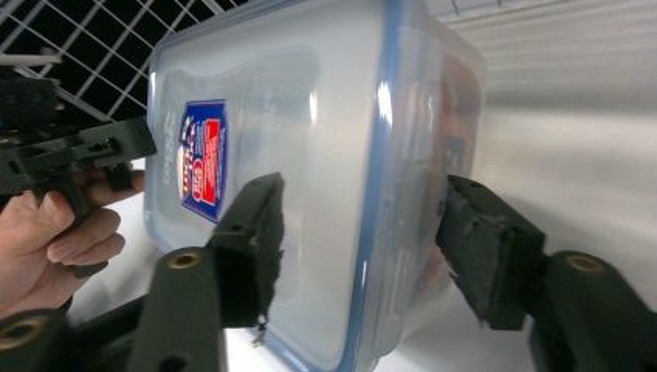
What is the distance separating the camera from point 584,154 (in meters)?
0.134

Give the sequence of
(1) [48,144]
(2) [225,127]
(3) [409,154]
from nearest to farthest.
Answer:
(3) [409,154], (2) [225,127], (1) [48,144]

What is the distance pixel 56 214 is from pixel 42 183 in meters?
0.022

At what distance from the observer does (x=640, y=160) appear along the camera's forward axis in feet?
0.401

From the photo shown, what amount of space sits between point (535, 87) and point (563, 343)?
14.0 centimetres

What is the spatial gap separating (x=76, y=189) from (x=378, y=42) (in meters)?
0.244

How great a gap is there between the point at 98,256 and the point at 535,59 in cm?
32.8

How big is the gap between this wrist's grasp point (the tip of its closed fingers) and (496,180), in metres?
0.078

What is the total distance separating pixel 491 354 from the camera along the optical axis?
12.9 cm

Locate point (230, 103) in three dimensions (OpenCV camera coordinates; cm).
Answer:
(-4.7, -4.0, 16.3)

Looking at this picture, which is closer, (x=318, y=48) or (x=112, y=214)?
(x=318, y=48)

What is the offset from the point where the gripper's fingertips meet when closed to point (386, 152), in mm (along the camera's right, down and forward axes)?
(11, -18, 3)

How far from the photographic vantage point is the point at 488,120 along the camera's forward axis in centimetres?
16.7

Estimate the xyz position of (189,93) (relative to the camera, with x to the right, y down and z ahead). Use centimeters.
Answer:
(-7.9, -5.3, 19.3)

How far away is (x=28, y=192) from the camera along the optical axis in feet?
0.756

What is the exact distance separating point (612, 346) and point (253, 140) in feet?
0.421

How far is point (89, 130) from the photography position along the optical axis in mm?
196

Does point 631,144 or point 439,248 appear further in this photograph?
point 631,144

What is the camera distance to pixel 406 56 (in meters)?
0.095

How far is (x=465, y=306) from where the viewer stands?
5.62 inches

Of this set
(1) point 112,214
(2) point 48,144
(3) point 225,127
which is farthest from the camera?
(1) point 112,214

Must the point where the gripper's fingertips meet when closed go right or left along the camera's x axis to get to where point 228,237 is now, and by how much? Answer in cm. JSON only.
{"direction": "left", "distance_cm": 2.9}

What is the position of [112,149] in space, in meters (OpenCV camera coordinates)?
(-0.127, -0.021, 0.197)

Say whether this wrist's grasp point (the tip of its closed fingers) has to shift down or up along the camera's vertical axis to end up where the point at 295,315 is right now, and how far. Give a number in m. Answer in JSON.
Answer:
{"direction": "down", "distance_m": 0.038}

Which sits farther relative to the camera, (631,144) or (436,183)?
(631,144)

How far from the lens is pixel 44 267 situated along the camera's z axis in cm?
25.9
